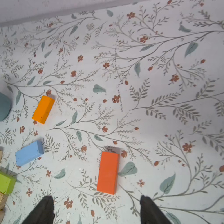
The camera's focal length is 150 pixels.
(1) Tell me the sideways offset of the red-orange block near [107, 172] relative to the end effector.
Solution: 2.0 cm right.
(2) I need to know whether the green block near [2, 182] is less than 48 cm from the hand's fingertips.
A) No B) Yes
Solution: B
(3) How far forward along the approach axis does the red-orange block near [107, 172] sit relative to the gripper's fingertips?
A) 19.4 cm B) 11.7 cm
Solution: B
